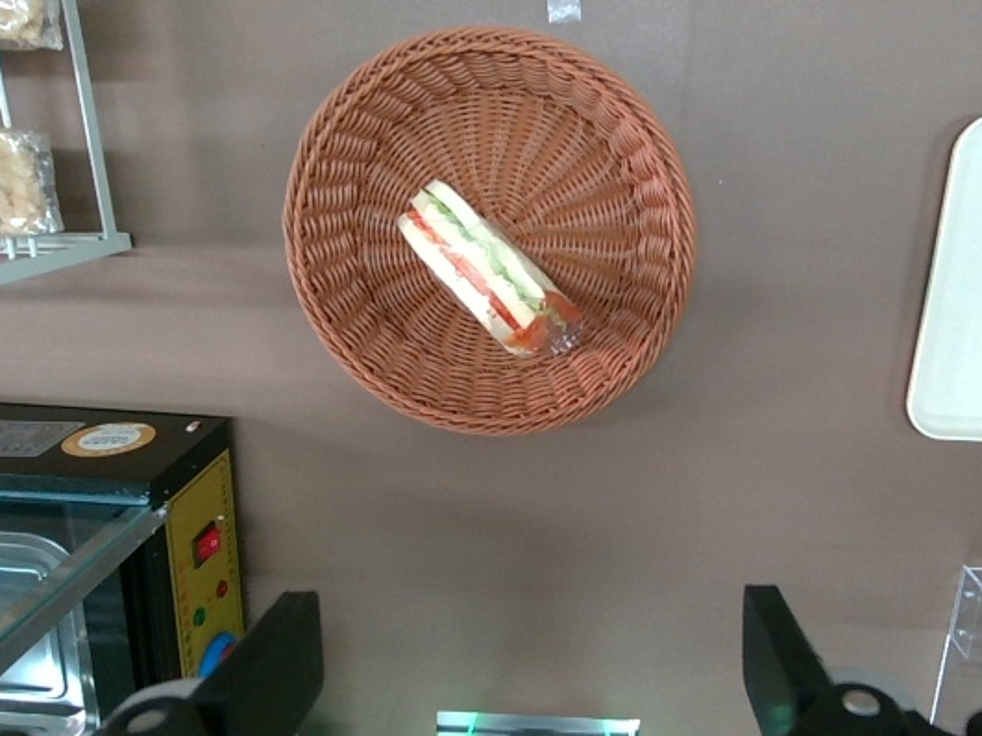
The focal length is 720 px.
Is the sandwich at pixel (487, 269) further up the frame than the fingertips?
Yes.
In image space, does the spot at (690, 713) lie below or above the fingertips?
The spot at (690, 713) appears below the fingertips in the camera image.
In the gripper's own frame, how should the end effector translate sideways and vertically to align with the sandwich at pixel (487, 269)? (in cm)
You'd move 4.7 cm to the left and 4.4 cm up.
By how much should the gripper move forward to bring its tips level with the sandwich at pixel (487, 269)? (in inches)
Still 12.7 in.
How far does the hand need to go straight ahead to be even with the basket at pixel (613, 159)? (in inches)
Still 15.6 in.
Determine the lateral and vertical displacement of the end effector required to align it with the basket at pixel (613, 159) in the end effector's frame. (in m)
To line the gripper up with the basket at pixel (613, 159) in its own frame, it should move 0.039 m to the right and 0.120 m up.
